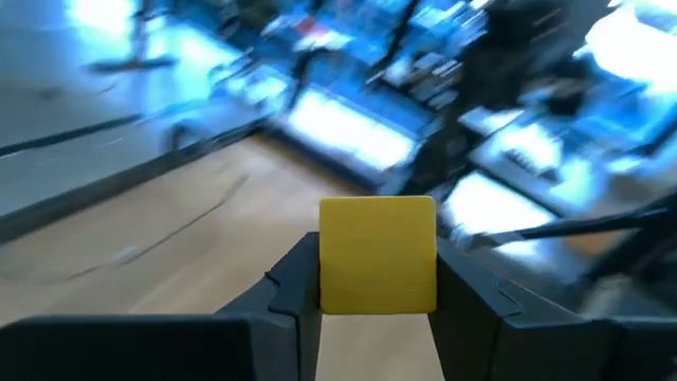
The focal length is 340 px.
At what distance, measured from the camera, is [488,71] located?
38.0 centimetres

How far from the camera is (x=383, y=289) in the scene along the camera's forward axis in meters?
0.087

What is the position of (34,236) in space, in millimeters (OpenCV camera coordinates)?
(-353, 49, 389)

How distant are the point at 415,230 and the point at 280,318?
4.3 centimetres

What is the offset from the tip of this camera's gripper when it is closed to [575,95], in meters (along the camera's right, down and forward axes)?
(0.235, -0.121, 0.244)

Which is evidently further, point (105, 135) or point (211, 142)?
point (105, 135)

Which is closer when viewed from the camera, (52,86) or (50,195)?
(50,195)

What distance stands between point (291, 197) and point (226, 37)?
3.078m

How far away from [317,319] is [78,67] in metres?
3.316

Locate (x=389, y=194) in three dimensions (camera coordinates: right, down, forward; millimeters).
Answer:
(103, 1, 733)

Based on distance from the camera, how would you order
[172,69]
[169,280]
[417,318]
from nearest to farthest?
[169,280] < [417,318] < [172,69]

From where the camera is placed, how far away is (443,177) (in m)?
0.641

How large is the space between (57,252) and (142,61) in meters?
3.256

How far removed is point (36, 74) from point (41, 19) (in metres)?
1.102

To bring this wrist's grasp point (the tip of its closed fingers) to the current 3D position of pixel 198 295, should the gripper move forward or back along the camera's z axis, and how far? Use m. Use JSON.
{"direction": "forward", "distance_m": 0.302}

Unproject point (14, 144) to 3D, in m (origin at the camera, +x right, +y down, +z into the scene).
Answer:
(-1.637, -0.245, 1.692)

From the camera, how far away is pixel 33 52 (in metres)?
2.477

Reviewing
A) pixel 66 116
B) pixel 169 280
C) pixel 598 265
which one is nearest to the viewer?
pixel 169 280

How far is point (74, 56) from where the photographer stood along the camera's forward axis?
2.642 meters

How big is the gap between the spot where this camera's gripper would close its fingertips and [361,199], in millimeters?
26

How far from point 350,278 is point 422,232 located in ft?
0.072

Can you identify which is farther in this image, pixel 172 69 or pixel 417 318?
pixel 172 69

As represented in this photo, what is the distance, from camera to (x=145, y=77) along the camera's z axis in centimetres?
283.3

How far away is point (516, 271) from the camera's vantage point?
2.249 ft

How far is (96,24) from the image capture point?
10.786 feet

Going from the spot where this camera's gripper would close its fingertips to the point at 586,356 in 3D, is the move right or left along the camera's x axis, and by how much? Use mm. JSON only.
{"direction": "right", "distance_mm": 19}

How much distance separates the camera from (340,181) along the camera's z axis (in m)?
0.748
